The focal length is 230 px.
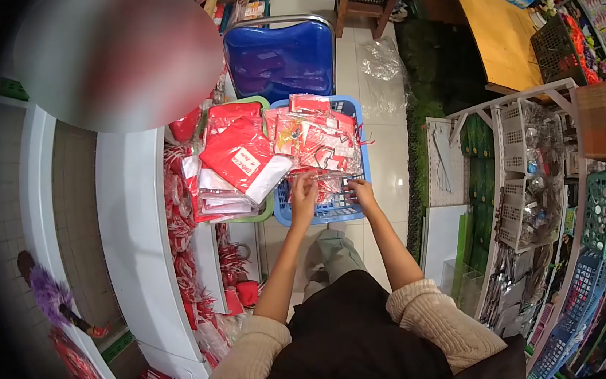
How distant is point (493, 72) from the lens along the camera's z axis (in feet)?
1.826

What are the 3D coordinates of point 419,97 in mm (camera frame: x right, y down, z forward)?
(719, -580, 1183)

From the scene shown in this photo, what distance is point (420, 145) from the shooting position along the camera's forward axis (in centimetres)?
119.5

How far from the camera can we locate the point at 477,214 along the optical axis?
3.549 feet

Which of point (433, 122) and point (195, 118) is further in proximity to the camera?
point (433, 122)

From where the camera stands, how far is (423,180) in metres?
1.210

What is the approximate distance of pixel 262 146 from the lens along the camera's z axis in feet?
2.153

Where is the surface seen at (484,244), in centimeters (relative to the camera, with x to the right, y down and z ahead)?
(111.8, 35.5, 102.2)

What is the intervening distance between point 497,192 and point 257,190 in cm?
106.4

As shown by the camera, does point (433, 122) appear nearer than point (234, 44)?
No

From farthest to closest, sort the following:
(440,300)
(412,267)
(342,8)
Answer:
1. (342,8)
2. (412,267)
3. (440,300)

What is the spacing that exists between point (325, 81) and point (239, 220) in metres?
0.526

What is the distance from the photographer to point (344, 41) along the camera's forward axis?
124.9 cm

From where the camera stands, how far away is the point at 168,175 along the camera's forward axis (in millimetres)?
706

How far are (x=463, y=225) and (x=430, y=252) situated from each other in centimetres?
27.6

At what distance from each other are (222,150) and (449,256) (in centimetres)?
136.1

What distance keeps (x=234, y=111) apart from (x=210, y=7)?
52.0cm

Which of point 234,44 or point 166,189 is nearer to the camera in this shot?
point 234,44

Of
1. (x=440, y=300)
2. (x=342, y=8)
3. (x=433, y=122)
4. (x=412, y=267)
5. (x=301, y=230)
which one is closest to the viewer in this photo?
(x=440, y=300)

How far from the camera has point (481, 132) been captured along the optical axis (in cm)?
90.6

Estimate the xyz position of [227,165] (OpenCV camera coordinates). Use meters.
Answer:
(-0.224, -0.068, 0.631)

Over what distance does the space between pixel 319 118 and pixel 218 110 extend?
34.8 centimetres

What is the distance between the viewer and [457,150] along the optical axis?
1161 mm
